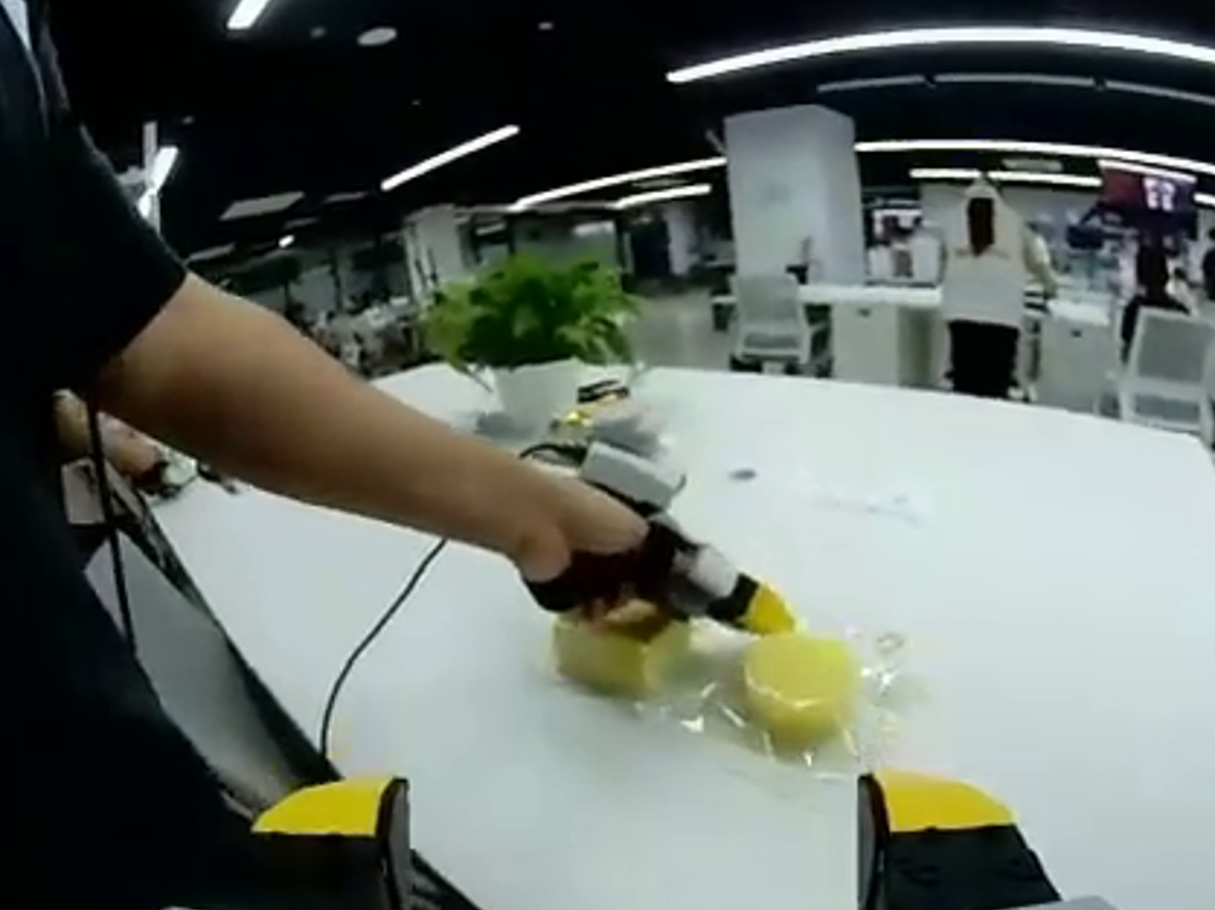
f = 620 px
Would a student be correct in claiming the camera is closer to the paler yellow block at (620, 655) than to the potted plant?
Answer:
Yes.
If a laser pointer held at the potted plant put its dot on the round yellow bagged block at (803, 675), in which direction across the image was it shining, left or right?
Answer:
Right.
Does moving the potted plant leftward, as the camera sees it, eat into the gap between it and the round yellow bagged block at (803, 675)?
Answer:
No.
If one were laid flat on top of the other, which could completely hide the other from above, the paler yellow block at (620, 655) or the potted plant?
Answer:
The potted plant.
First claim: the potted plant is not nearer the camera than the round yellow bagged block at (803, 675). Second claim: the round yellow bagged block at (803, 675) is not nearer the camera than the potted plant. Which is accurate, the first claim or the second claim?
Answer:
The first claim.
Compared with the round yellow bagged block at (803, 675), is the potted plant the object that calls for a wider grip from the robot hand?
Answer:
Yes.
